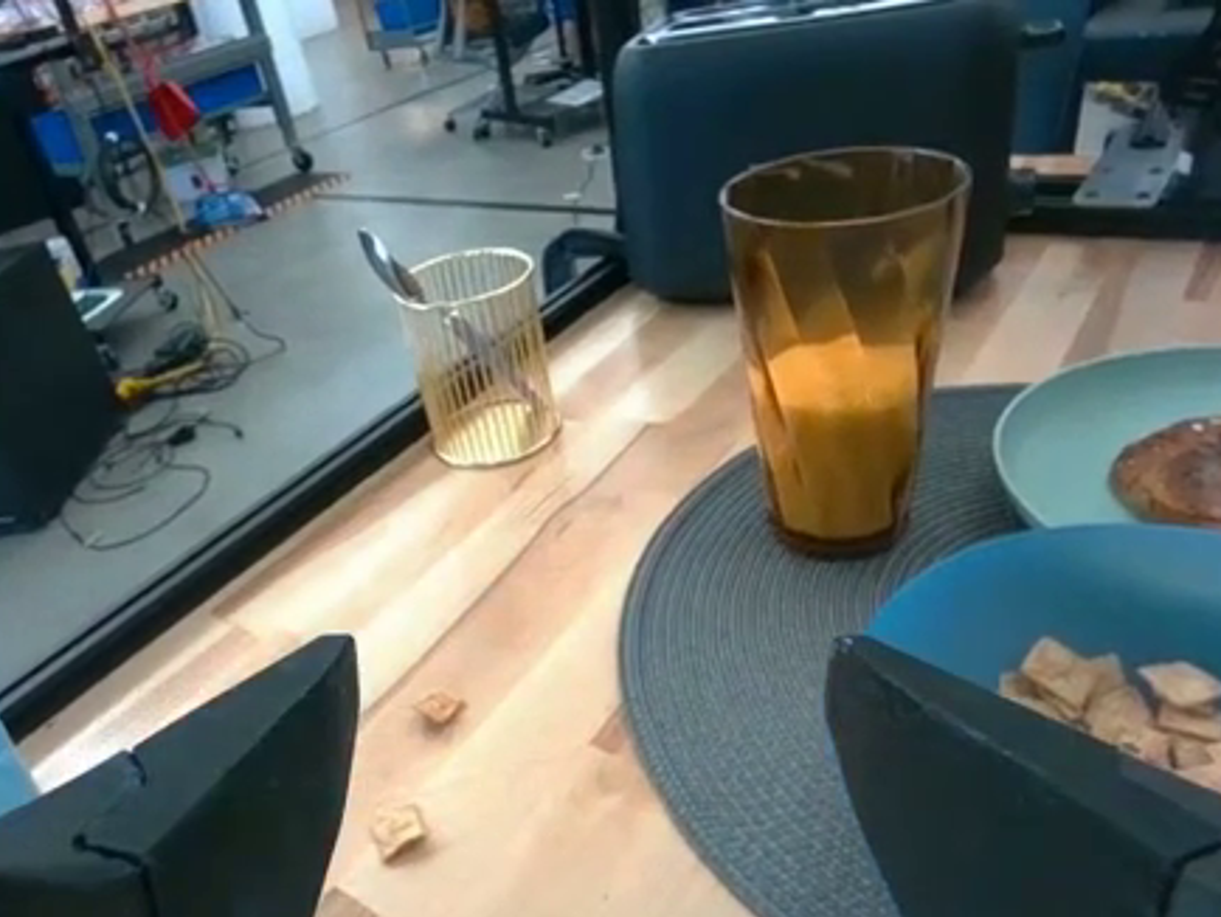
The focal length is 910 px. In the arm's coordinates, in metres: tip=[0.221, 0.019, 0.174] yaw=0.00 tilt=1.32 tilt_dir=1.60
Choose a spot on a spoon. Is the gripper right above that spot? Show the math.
Spoon: pixel (386, 268)
Going straight down, the gripper lands: below the image
Gap right in the image ~ -0.086 m
Gap up in the image ~ 0.389 m
Image right, in the arm's axes = (cos(yaw), sin(yaw)) = (cos(0.00), sin(0.00)) = (1.000, 0.000)
Image up, in the arm's axes = (-sin(yaw), cos(yaw)) = (0.000, 1.000)
Move = gap right * image right + gap up * image up = -0.086 * (1.000, 0.000) + 0.389 * (0.000, 1.000) = (-0.086, 0.389) m
New position = tip + move = (0.221, 0.019) + (-0.086, 0.389) = (0.135, 0.408) m
Length of the move = sqrt((-0.086)**2 + 0.389**2) = 0.398 m
Lined up (within 0.02 m)? 0.398 >= 0.02, so no
